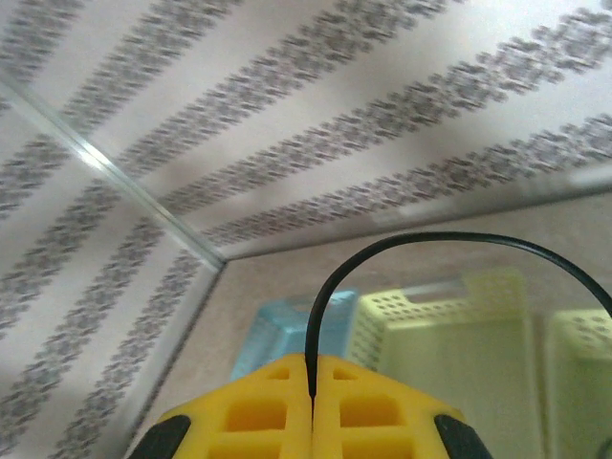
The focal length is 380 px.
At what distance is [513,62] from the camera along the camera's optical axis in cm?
43.1

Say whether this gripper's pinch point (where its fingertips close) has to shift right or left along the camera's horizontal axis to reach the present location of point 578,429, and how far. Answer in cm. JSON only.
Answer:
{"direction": "right", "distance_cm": 25.1}

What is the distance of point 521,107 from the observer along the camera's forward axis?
0.467 m

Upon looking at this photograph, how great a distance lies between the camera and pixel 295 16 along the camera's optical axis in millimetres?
476

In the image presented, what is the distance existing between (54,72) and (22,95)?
123 millimetres

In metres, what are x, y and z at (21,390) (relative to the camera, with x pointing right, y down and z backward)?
(-0.532, 0.293, -0.695)

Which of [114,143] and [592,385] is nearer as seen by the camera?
[592,385]

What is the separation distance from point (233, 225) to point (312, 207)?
0.792 feet

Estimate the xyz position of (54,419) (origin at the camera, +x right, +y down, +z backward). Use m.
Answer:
(-0.492, 0.362, -0.725)

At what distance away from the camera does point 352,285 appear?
0.668 metres

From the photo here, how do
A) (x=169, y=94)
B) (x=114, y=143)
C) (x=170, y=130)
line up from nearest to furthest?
(x=169, y=94) < (x=170, y=130) < (x=114, y=143)

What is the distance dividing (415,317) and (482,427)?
0.508ft

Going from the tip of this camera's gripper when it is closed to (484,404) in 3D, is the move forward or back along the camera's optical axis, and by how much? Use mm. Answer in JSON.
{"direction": "forward", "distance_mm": 320}

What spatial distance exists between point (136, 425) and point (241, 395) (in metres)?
0.939

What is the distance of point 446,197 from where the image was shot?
2.036 feet

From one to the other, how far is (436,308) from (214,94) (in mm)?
476

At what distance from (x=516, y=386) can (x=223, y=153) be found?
1.954 ft

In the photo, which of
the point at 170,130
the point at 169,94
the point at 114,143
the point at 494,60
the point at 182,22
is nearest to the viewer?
the point at 494,60

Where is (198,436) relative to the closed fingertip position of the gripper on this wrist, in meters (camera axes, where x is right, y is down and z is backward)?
(-0.017, -0.004, 0.035)

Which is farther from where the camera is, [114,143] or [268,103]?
[114,143]

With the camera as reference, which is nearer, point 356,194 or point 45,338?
point 356,194

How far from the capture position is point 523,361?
0.416m

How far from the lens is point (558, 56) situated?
412 millimetres

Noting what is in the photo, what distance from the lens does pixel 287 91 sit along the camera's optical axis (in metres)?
0.566

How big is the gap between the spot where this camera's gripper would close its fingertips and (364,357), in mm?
426

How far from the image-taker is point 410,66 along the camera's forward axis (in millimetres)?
475

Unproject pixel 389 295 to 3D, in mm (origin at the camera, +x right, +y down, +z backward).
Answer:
(110, 81, -498)
